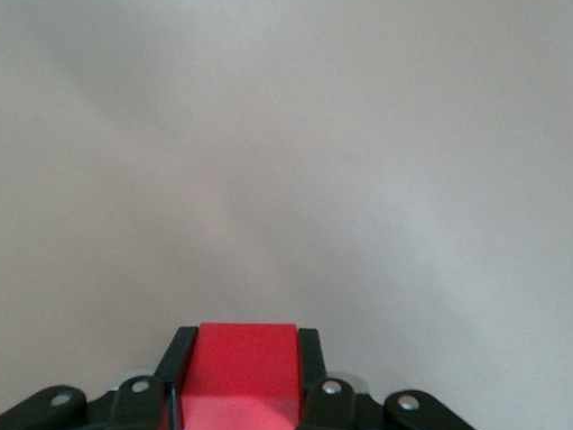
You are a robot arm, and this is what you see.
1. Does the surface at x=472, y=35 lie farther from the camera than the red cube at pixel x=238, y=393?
Yes
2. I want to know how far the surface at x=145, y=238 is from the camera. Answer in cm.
The surface at x=145, y=238 is at a depth of 36.0 centimeters.
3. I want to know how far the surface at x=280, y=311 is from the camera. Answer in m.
The z-distance from the camera to the surface at x=280, y=311 is 0.393 meters.
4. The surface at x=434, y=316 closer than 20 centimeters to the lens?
No
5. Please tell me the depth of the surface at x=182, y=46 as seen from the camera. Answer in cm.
The camera sees the surface at x=182, y=46 at a depth of 31.3 centimeters.
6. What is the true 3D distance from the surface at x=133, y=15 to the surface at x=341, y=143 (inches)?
The surface at x=133, y=15 and the surface at x=341, y=143 are 7.1 inches apart.
